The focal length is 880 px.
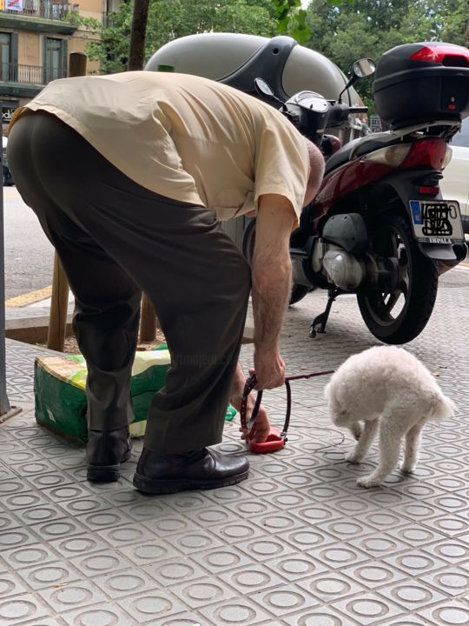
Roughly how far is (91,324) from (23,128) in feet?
2.59

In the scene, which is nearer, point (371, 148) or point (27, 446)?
point (27, 446)

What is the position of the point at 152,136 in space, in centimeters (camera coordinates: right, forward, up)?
(-27, 291, 58)

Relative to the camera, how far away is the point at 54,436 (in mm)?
3846

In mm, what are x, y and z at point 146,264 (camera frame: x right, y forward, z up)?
(-306, 3061, 167)

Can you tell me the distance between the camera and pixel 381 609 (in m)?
2.47

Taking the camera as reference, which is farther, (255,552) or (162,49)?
(162,49)

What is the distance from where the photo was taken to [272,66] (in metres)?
7.29

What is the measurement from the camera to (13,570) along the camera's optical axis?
8.54ft

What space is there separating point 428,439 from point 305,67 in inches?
166

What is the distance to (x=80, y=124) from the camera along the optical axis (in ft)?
9.59

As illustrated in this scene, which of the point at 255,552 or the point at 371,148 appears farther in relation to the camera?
the point at 371,148

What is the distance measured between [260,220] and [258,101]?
49cm

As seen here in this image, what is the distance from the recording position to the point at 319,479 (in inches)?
138

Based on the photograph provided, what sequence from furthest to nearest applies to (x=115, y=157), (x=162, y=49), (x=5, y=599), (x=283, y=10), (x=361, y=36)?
(x=361, y=36)
(x=162, y=49)
(x=283, y=10)
(x=115, y=157)
(x=5, y=599)

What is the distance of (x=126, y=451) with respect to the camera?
140 inches

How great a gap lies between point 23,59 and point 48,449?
1811 inches

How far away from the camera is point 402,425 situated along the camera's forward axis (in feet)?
11.0

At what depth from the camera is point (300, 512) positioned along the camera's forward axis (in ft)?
10.3

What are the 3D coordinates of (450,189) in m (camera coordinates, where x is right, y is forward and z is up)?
(3.05, 12.45, 1.75)

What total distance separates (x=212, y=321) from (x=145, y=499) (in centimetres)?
70

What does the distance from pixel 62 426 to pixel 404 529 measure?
1.53m

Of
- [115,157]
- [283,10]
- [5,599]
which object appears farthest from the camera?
[283,10]
